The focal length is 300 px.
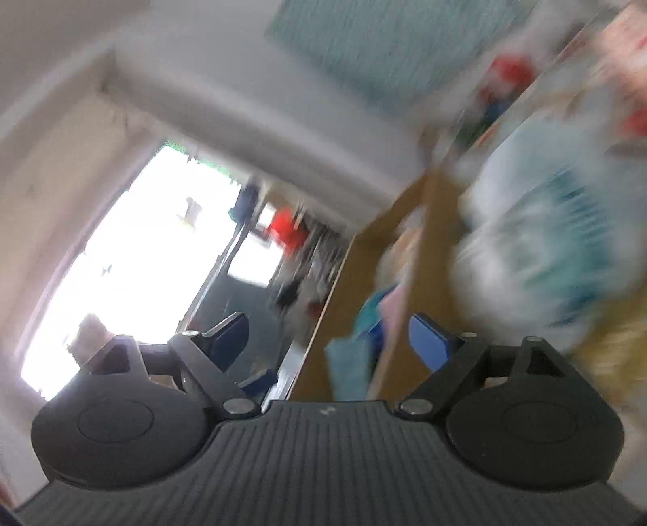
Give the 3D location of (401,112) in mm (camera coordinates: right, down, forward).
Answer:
(510, -910, 1884)

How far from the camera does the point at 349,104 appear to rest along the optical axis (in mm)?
1844

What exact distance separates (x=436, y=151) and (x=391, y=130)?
333 mm

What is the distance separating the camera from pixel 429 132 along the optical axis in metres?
1.86

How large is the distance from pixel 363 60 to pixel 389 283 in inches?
65.70

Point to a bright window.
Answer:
(134, 259)

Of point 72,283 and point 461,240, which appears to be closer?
point 461,240

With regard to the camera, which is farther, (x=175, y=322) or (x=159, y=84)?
(x=175, y=322)

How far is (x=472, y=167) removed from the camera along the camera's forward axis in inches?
22.32

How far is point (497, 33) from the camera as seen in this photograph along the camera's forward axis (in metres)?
1.17

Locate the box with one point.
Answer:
(429, 227)

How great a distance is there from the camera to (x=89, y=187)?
235.3cm

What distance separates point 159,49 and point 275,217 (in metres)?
1.59

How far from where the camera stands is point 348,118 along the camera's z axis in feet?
5.86

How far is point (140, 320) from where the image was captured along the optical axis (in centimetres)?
228.8

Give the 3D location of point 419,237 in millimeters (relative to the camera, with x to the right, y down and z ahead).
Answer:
(110, -10, 346)

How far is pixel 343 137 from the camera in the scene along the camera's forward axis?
1.70 m

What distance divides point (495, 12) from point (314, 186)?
5.059ft

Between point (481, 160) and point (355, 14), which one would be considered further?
point (355, 14)
